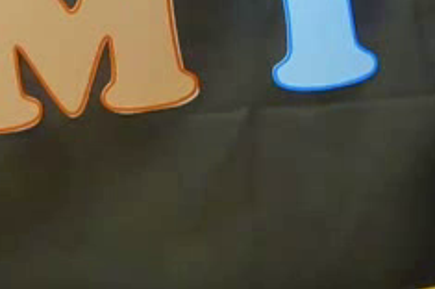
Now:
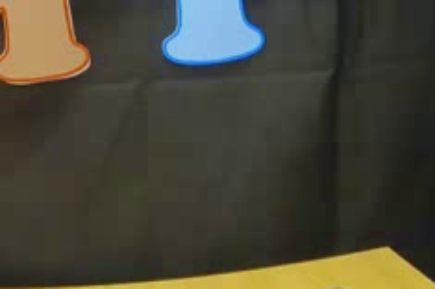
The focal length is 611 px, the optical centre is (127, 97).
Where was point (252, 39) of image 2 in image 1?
[365, 63]
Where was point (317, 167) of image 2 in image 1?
[432, 194]
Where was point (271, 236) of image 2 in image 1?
[384, 265]
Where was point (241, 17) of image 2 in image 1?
[353, 40]
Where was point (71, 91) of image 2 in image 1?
[180, 120]
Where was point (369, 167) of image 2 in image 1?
out of view
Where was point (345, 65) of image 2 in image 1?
out of view
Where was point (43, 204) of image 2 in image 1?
[153, 234]
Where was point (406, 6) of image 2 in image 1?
out of view
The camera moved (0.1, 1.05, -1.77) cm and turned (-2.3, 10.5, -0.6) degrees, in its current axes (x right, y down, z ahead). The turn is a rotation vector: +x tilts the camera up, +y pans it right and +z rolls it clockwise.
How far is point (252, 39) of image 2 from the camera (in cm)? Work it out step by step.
In image 1: (365, 63)
Lens distortion: too large to triangulate
Estimated depth ≈ 97.8 cm
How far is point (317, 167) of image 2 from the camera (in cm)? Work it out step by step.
In image 1: (432, 194)
Lens distortion: too large to triangulate
Estimated depth ≈ 100.2 cm
